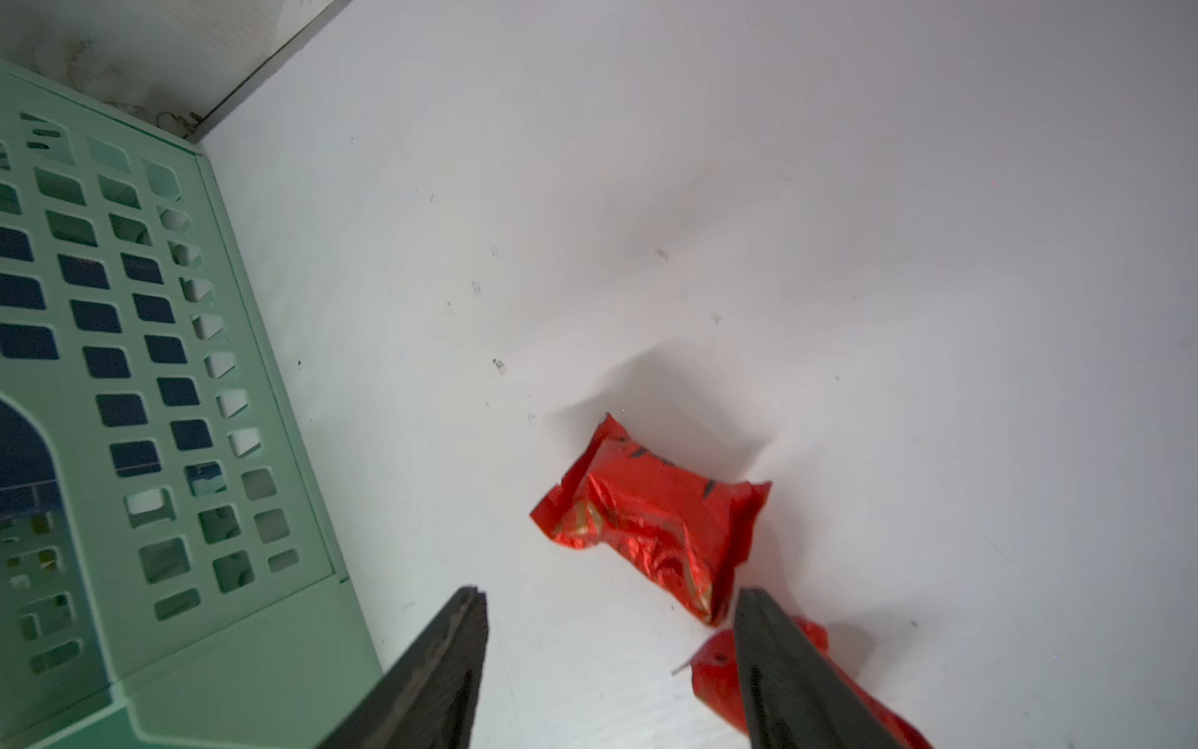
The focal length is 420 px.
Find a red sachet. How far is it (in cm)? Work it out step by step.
Pixel: (676, 521)
Edges: (573, 464), (746, 558)
Size in pixels = √((746 − 573)² + (558 − 464)²) = 197 px
Actual size ≈ 6.8 cm
Depth = focal length × actual size ÷ size in pixels = 420 × 6.8 ÷ 197 = 14.5 cm
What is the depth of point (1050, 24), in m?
0.150
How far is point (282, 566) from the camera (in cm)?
19.9
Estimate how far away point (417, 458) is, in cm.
21.1
